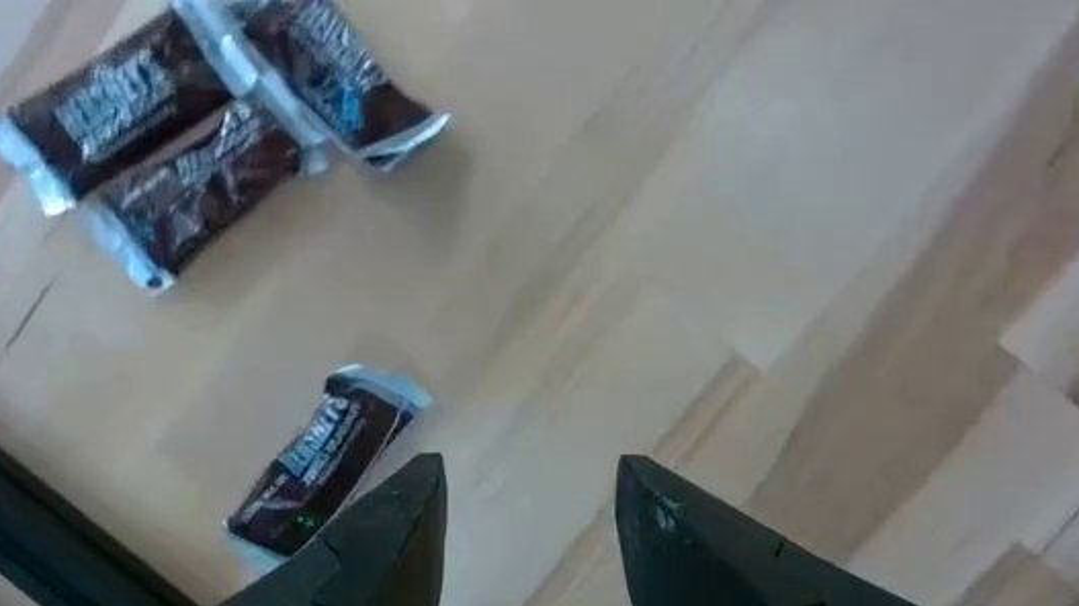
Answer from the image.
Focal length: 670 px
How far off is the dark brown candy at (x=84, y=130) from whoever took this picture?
It's about 19.7 cm away.

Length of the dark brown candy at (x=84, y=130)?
Looks like 6.7 cm.

